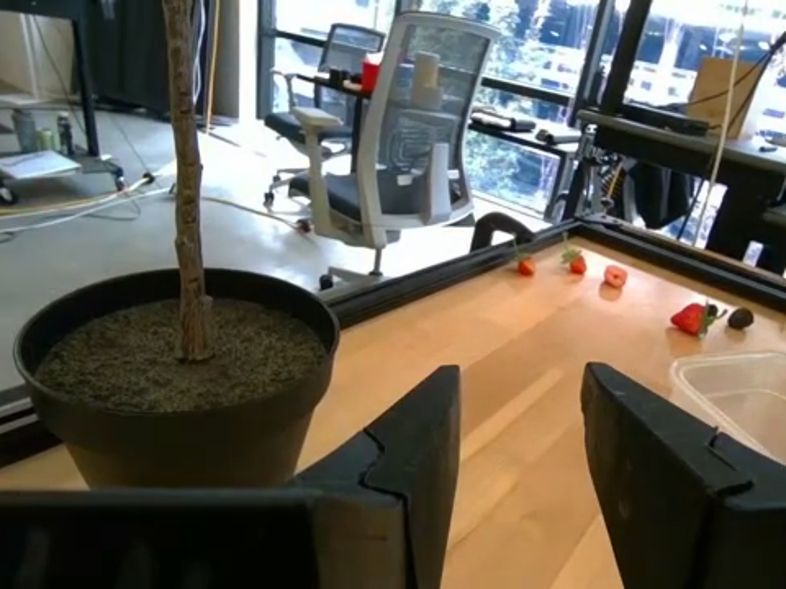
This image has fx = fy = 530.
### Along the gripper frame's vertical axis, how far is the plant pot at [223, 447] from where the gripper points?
down by 6.9 cm

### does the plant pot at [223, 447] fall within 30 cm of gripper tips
yes

